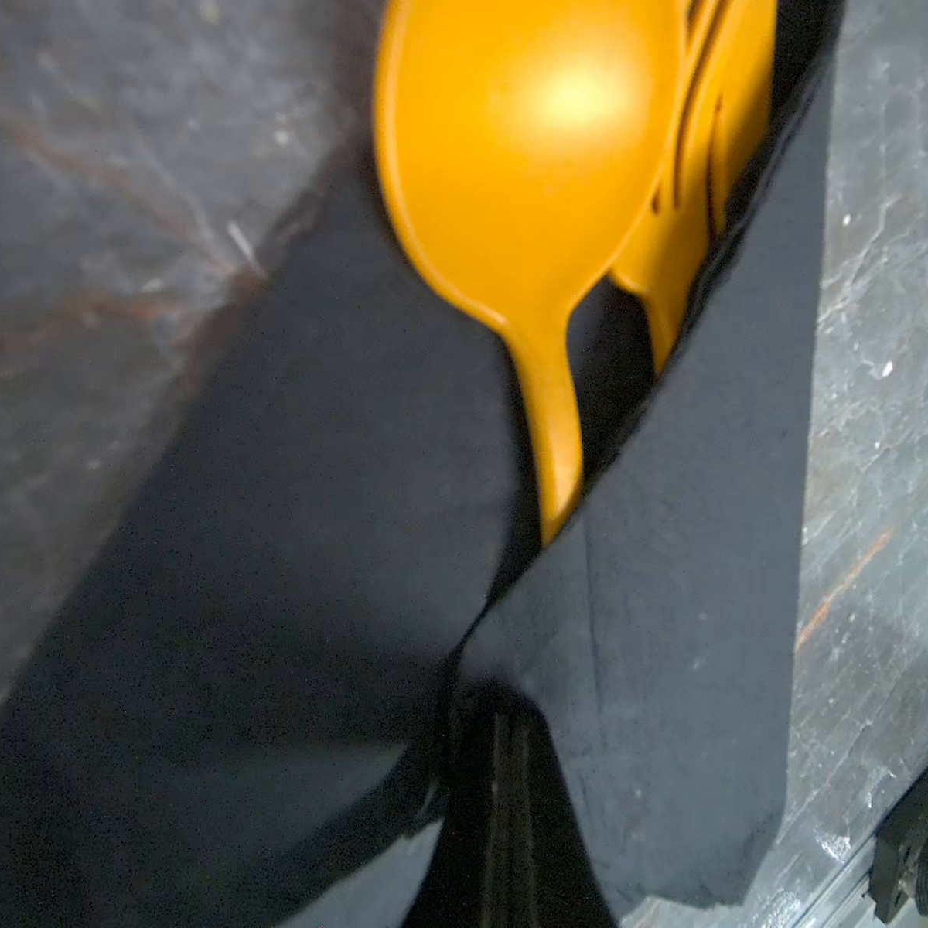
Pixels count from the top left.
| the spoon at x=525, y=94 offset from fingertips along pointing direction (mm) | 9 |
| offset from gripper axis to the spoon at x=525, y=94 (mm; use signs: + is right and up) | [3, 95] |
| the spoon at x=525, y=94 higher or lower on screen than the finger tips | higher |
